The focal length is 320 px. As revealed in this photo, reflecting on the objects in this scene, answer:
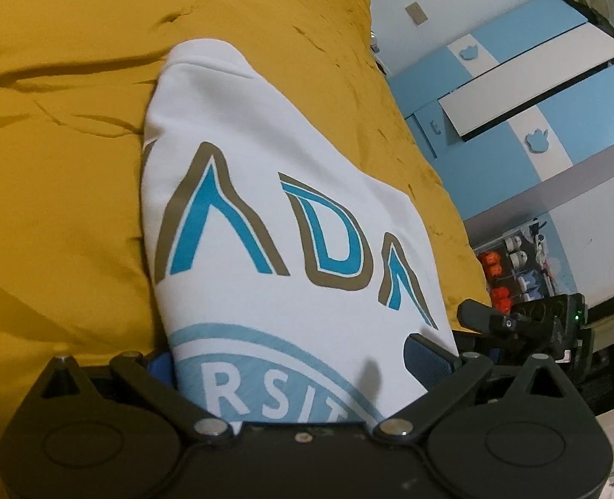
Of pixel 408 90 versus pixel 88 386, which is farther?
pixel 408 90

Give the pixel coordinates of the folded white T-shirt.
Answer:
[280,221]

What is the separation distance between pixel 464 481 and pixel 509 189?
162.7cm

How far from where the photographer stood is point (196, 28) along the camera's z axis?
227mm

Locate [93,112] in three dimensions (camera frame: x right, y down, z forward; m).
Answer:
(-0.110, -0.073, 0.126)

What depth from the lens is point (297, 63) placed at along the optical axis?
1.185ft

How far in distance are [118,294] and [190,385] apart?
0.046m

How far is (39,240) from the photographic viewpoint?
0.290 ft

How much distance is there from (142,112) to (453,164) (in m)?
1.656

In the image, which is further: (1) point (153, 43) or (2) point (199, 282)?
(1) point (153, 43)

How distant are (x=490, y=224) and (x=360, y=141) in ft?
4.909

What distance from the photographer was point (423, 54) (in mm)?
1695

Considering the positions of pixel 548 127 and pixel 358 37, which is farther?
pixel 548 127

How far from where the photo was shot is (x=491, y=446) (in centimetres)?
4.7

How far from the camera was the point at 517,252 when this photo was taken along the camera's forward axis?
152.3cm

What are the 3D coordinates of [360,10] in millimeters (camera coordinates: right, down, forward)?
(227, -1008, 1042)

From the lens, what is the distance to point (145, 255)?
126mm

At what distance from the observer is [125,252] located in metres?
0.117

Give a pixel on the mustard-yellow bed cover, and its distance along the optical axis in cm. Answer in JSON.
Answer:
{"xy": [42, 195], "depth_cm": 9.4}
